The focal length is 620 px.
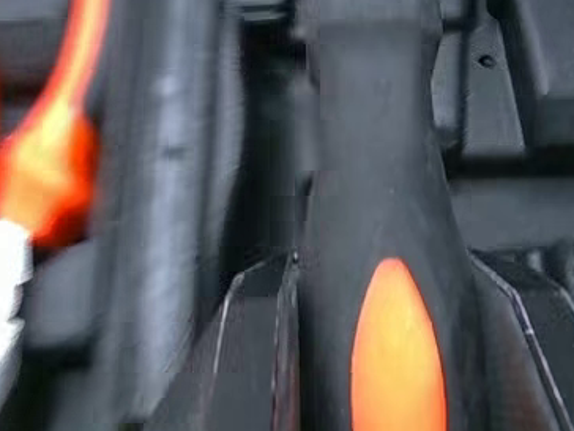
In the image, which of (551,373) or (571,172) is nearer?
(551,373)

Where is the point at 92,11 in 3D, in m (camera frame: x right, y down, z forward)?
(-0.043, -0.045, 0.143)

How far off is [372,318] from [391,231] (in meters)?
0.01

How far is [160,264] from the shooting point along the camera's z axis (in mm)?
110

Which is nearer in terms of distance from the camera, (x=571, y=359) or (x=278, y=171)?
(x=571, y=359)

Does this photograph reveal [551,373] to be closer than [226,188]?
Yes

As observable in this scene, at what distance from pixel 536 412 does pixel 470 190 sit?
0.270 feet

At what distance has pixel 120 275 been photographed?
0.369 ft

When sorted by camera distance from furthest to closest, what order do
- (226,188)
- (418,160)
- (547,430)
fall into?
1. (226,188)
2. (418,160)
3. (547,430)

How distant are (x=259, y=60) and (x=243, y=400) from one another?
10.1 cm

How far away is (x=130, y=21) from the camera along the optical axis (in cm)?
13.8

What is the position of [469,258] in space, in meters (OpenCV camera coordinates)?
(0.025, 0.006, 0.084)

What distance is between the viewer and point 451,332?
7.2 centimetres

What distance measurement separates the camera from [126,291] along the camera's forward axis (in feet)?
0.36

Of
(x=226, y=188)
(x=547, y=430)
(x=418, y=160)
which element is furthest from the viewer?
(x=226, y=188)

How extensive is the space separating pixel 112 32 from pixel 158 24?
0.039ft

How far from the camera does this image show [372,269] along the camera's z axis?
0.08 m

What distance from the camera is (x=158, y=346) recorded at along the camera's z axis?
4.08 inches

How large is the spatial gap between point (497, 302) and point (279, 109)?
8.3cm

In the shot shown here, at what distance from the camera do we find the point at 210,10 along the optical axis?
0.434 ft

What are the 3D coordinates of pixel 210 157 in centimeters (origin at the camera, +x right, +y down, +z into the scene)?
(-1.4, -1.1, 11.9)

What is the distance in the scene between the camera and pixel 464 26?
0.14 metres

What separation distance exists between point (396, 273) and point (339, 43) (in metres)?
0.04
